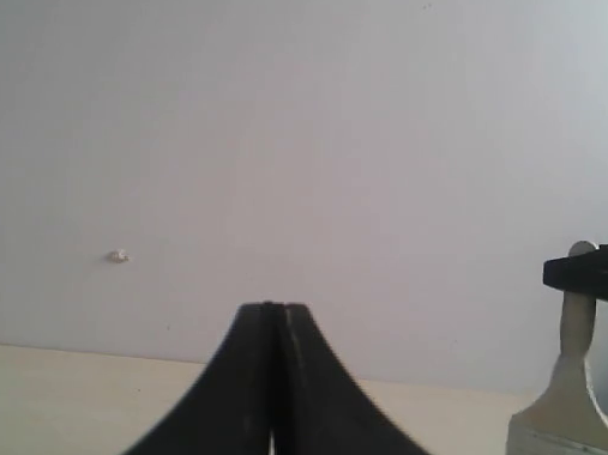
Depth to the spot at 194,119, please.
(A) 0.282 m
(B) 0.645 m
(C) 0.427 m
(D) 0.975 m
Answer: B
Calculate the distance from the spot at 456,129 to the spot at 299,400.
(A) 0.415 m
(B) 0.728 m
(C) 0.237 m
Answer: B
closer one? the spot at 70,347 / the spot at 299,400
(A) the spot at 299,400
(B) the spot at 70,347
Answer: A
